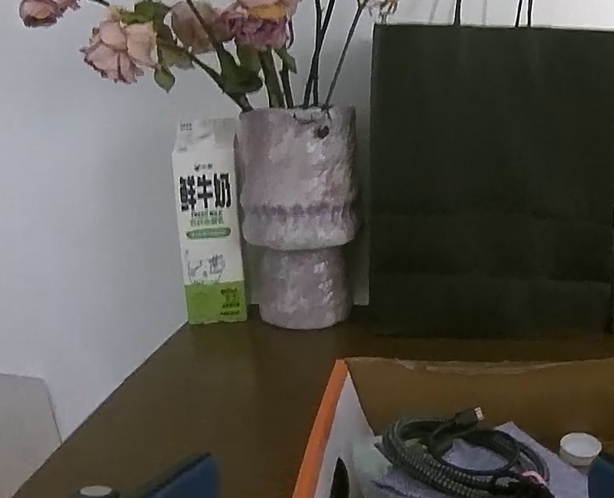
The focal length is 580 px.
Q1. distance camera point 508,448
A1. Roughly 29 centimetres.

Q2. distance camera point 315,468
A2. Roughly 27 centimetres.

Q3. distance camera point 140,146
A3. Roughly 77 centimetres.

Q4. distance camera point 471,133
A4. Roughly 56 centimetres.

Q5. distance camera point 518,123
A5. Roughly 54 centimetres.

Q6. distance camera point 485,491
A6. Roughly 23 centimetres.

